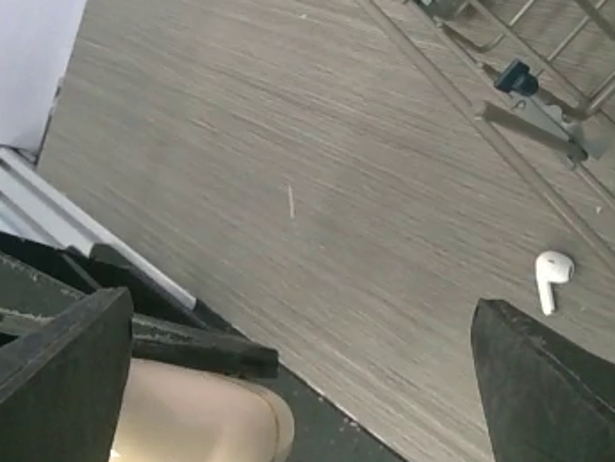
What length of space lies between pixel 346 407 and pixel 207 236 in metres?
0.17

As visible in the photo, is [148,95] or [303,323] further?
[148,95]

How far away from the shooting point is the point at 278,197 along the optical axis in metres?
0.47

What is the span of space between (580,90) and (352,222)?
163mm

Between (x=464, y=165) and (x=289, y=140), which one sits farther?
(x=289, y=140)

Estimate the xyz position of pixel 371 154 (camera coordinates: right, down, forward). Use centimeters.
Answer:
(3.9, -4.7, 42.8)

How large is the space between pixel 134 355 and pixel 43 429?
60 millimetres

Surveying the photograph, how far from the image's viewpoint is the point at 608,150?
1.113ft

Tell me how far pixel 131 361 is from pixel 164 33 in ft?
1.51

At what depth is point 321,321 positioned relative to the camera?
0.44 m

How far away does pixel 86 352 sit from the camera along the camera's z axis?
0.401 feet

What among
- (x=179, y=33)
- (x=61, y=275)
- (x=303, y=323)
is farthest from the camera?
(x=179, y=33)

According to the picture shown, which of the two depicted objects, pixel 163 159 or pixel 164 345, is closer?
pixel 164 345

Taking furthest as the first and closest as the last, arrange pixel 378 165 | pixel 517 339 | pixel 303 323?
pixel 303 323 > pixel 378 165 > pixel 517 339

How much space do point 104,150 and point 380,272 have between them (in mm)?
305

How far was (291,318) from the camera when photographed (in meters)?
0.46

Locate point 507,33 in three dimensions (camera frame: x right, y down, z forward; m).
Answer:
(0.098, -0.097, 0.340)

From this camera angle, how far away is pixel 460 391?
381 millimetres

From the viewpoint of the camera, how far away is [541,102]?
0.909 feet

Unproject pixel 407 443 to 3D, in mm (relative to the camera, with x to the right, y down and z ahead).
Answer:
(57, 122, 400)

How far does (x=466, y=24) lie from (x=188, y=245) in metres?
0.26

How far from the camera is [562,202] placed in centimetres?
34.7

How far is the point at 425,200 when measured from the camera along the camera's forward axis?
0.40 meters
